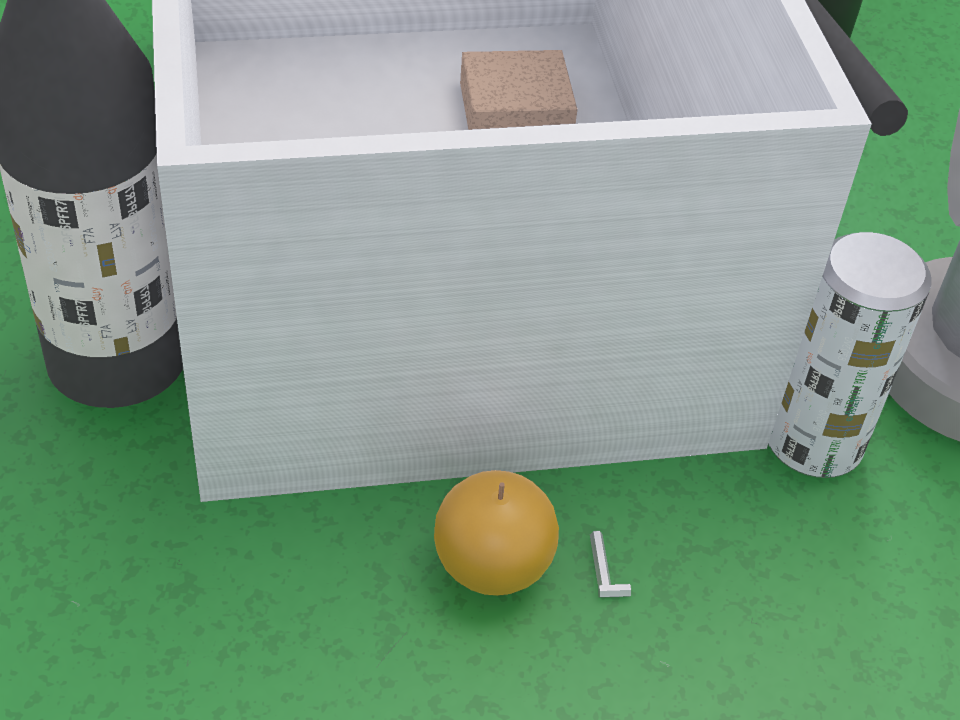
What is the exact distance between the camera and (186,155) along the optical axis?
0.589 m

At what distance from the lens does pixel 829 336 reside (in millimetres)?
707

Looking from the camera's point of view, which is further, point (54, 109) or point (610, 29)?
point (610, 29)

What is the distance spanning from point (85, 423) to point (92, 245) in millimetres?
119

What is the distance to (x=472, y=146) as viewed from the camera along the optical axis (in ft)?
1.980

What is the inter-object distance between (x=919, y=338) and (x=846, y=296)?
139mm

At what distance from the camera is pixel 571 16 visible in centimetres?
103.7

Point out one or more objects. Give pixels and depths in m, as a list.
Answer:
- box [516, 89]: 0.944 m

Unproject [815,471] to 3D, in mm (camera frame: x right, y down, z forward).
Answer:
(176, 58, 772)

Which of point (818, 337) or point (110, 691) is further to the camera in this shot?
point (818, 337)

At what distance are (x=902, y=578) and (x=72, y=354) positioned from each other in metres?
0.436

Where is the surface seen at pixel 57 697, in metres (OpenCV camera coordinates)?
(-0.191, 0.153, 0.667)

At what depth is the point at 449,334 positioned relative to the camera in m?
0.684

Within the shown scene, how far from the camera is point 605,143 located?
0.613m

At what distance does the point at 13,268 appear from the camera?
2.785 ft

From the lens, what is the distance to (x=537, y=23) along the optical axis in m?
1.036

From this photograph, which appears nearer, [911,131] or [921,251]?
[921,251]

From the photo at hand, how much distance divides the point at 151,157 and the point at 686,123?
25.1cm
